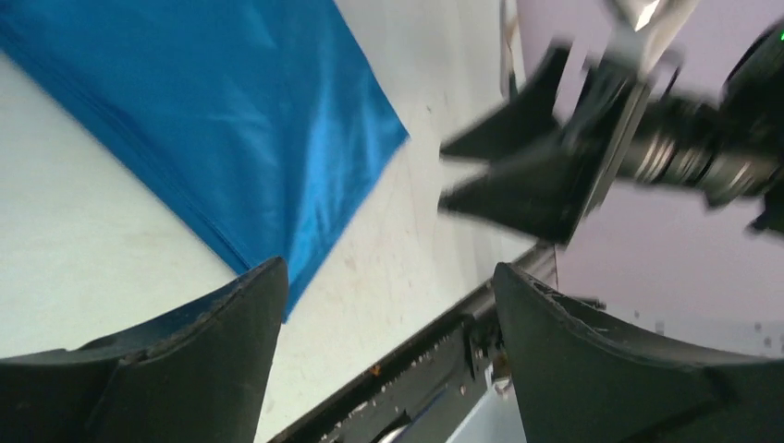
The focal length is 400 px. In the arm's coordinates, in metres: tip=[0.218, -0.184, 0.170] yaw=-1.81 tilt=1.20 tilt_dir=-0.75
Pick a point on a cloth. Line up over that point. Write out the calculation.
Cloth: pixel (221, 89)
Going straight down, the gripper lands at: (189, 263)
Offset right in the picture: about 0.016 m
Offset up in the picture: about 0.118 m
Picture right, in the arm's axes = (cos(yaw), sin(yaw)) = (cos(-1.81), sin(-1.81)) = (-0.237, -0.972)
Picture up, in the arm's axes = (-sin(yaw), cos(yaw)) = (0.972, -0.237)
Move = offset right * picture right + offset up * picture up = 0.016 * (-0.237, -0.972) + 0.118 * (0.972, -0.237) = (0.111, -0.044) m
New position = tip + move = (0.218, -0.184) + (0.111, -0.044) = (0.329, -0.228) m
Distance to move = sqrt(0.111^2 + (-0.044)^2) = 0.119 m
Lined up already (within 0.02 m)? 0.119 >= 0.02, so no
